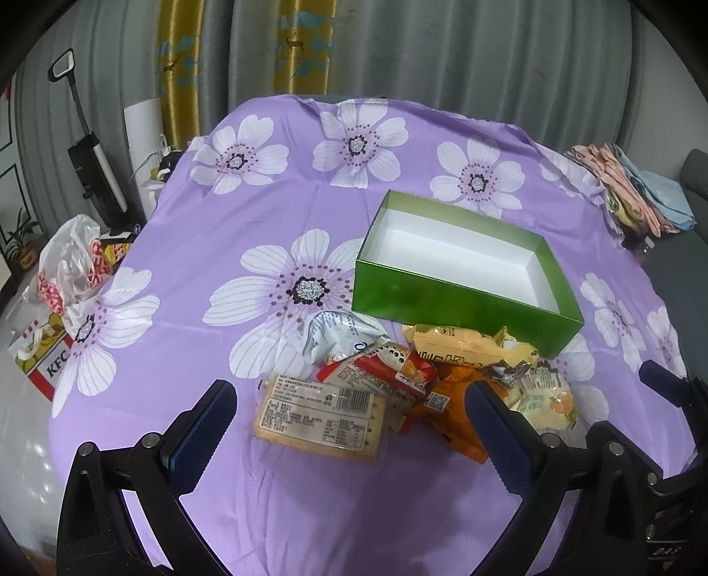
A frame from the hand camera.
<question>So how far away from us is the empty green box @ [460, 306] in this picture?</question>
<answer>Its depth is about 0.258 meters.</answer>
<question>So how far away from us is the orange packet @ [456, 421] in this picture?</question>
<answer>Its depth is about 0.182 meters.</answer>
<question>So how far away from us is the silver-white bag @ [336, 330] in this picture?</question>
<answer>Its depth is about 0.239 meters.</answer>
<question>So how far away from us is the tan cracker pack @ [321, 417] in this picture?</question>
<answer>Its depth is about 0.199 meters.</answer>
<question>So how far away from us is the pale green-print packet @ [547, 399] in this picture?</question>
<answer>Its depth is about 0.197 meters.</answer>
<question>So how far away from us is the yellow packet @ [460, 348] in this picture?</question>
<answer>Its depth is about 0.212 meters.</answer>
